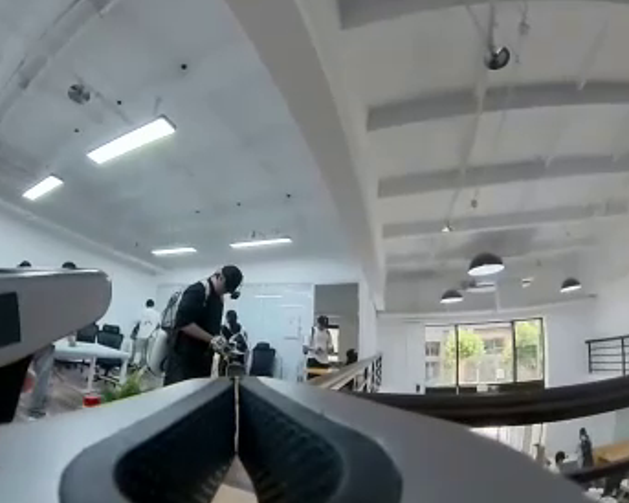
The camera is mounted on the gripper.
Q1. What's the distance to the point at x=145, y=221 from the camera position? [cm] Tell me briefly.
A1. The depth of the point at x=145, y=221 is 603 cm.

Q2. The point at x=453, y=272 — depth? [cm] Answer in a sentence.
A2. From the viewpoint of this photo, the point at x=453, y=272 is 728 cm away.

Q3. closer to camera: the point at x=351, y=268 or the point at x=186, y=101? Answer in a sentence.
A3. Of the point at x=351, y=268 and the point at x=186, y=101, the one in front from the camera's view is the point at x=186, y=101.

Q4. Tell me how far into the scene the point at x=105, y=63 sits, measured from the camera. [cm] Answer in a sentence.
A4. Relative to the camera, the point at x=105, y=63 sits at a depth of 211 cm.

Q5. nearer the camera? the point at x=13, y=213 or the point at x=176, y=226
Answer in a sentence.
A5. Checking the point at x=13, y=213 against the point at x=176, y=226, the one with less depth is the point at x=13, y=213.

